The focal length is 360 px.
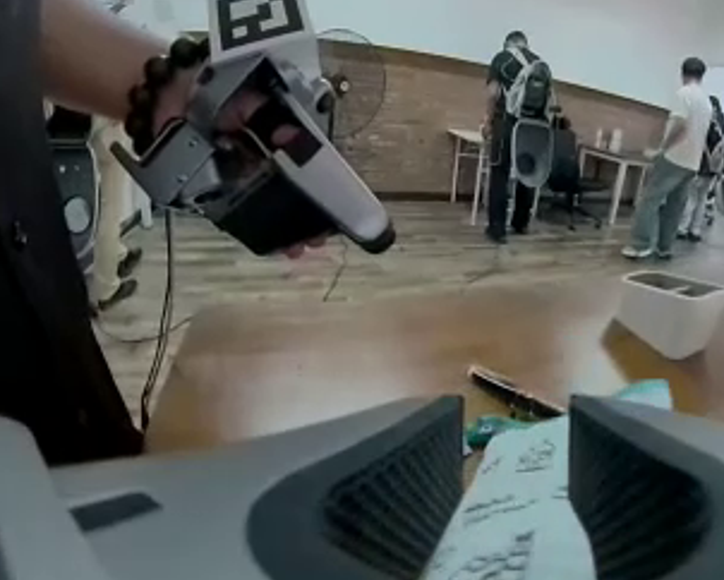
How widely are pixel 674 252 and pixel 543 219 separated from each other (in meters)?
1.289

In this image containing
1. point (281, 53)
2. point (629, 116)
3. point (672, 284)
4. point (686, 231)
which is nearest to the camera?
point (281, 53)

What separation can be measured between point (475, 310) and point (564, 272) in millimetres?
2040

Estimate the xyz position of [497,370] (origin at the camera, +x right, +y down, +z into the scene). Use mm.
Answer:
(128, 84, 344)

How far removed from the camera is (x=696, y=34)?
224.1 cm

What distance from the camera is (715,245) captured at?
2.361 meters

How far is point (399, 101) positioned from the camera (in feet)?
9.831

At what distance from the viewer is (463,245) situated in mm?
2517

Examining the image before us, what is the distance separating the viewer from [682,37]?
229.8 centimetres

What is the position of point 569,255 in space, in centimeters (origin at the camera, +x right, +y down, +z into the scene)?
(148.6, -21.8, 233.3)

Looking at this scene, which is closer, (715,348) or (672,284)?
(715,348)

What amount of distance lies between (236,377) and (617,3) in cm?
429.5

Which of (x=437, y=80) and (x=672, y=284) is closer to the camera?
(x=672, y=284)

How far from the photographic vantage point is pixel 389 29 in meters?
2.620

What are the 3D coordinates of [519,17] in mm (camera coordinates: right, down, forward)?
(1237, -2475, 2475)

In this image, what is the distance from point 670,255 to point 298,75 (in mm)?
3159

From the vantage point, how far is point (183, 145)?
8.49 inches

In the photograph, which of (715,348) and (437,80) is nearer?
(715,348)

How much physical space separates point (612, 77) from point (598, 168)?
3.399ft

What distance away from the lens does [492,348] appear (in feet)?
1.227

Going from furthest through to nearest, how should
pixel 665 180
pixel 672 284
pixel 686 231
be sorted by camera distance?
1. pixel 686 231
2. pixel 665 180
3. pixel 672 284

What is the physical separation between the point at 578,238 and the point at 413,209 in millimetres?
1507

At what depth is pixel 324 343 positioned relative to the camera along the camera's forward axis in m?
0.400
